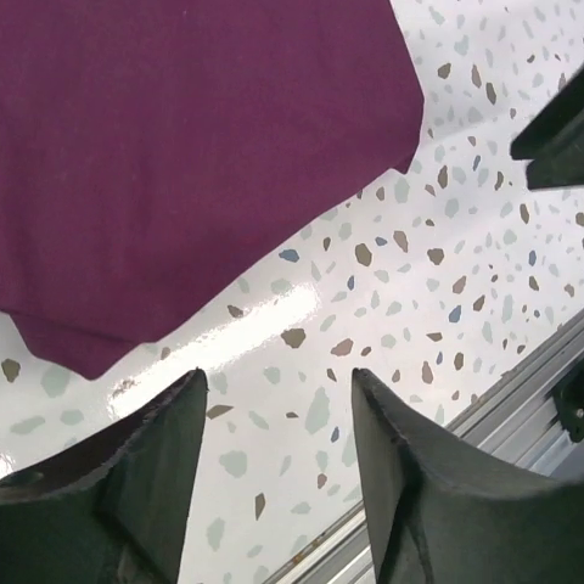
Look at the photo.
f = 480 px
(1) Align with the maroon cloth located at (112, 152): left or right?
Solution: left
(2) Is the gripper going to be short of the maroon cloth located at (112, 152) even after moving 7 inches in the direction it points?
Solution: no
